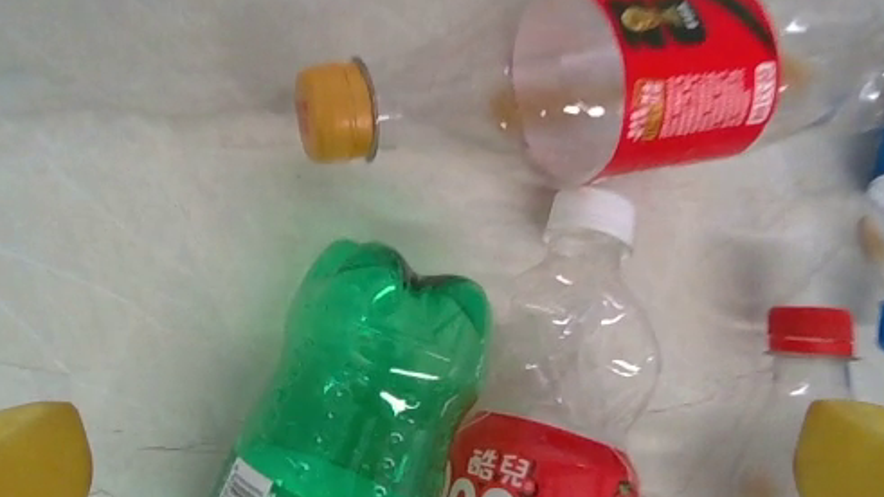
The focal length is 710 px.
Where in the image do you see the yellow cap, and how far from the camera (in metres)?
(333, 110), 0.203 m
